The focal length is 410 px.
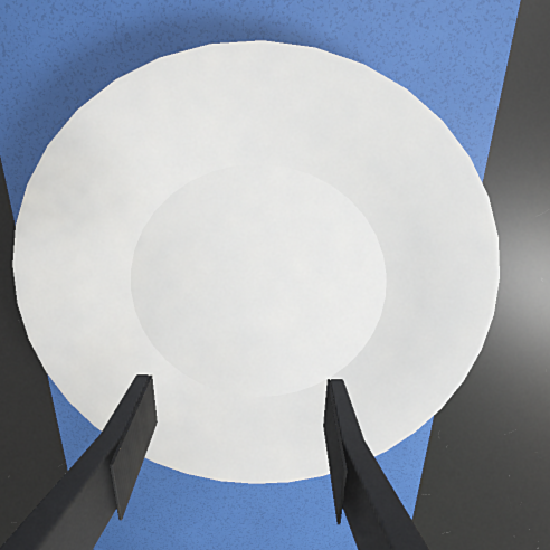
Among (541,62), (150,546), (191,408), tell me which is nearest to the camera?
(541,62)

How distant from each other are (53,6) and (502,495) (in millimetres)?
435

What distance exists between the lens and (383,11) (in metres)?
0.196

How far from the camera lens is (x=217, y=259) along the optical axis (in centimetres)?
24.2

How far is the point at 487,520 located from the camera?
13.30 inches

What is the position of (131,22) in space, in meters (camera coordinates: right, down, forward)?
(-0.070, -0.123, 0.197)

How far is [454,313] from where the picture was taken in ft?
0.795

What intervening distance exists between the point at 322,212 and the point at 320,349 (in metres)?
0.090

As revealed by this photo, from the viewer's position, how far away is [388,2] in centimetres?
19.5

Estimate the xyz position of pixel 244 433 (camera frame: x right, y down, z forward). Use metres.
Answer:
(-0.021, 0.108, 0.283)

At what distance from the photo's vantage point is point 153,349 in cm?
26.5

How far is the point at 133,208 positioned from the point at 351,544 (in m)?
0.319

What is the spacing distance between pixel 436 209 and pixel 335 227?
0.054m

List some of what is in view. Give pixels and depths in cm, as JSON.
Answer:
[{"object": "plate", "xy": [256, 256], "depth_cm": 24.1}]

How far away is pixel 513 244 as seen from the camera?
0.245m

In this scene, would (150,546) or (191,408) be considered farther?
(150,546)

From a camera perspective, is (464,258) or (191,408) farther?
(191,408)

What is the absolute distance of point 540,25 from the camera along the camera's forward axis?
20.0 centimetres
